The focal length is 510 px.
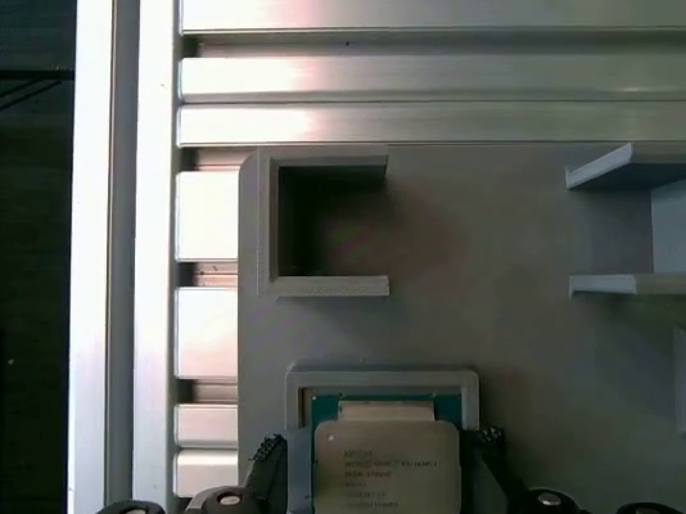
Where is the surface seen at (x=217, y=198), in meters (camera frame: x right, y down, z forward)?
(-0.043, -0.020, 0.175)

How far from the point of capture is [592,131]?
171 millimetres

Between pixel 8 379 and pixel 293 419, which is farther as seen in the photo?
pixel 8 379

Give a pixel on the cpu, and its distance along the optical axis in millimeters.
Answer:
[387,482], 146 millimeters

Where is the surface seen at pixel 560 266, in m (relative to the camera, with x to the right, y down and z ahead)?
(0.071, 0.003, 0.164)

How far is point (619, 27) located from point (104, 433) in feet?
0.737

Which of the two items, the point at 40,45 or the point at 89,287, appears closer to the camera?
the point at 89,287

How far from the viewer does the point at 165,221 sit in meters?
0.176

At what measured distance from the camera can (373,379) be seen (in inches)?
6.03

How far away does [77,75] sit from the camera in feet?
0.583

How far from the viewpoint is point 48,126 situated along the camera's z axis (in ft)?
3.426

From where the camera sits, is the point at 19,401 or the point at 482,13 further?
the point at 19,401

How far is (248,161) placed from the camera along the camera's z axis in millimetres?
172

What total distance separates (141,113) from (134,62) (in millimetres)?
19

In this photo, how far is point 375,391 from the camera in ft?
0.503

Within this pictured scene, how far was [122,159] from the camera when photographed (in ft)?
0.586

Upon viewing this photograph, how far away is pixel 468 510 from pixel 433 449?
21mm

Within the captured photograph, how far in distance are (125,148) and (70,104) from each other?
1.029 meters
